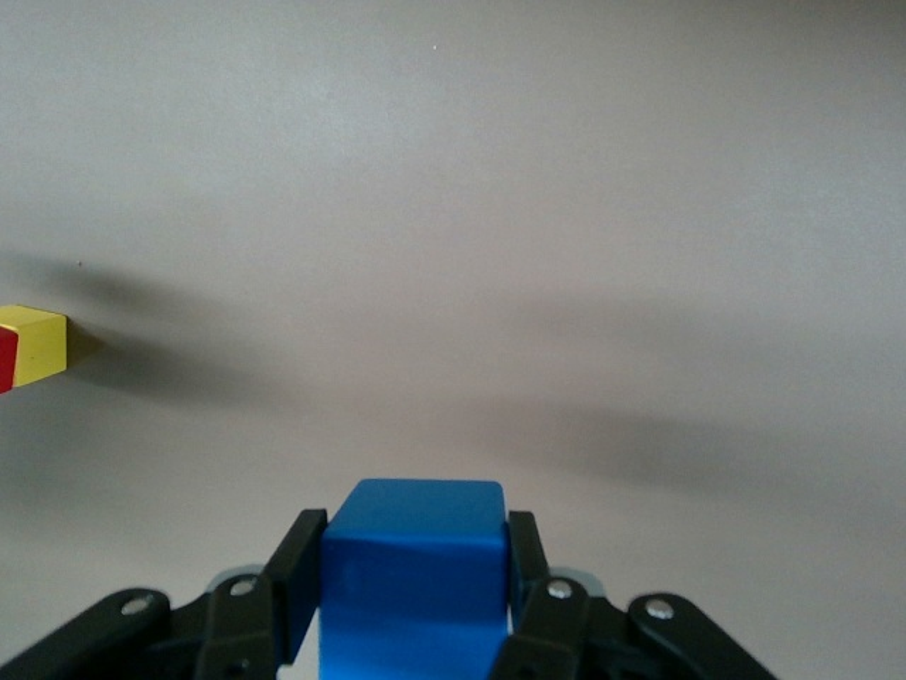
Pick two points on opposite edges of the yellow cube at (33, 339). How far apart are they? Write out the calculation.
Real size ≈ 5.9 cm
Edge pixels: (33, 309), (33, 381)
Size in pixels = 381 - 309 = 72 px
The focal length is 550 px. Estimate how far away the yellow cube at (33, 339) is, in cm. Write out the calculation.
Depth = focal length × real size / size in pixels = 550 × 5.9 / 72 = 45.1 cm
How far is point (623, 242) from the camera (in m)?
0.40
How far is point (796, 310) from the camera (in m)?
0.40
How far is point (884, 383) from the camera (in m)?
0.40
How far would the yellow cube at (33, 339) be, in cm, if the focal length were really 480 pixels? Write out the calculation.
Depth = focal length × real size / size in pixels = 480 × 5.9 / 72 = 39.3 cm
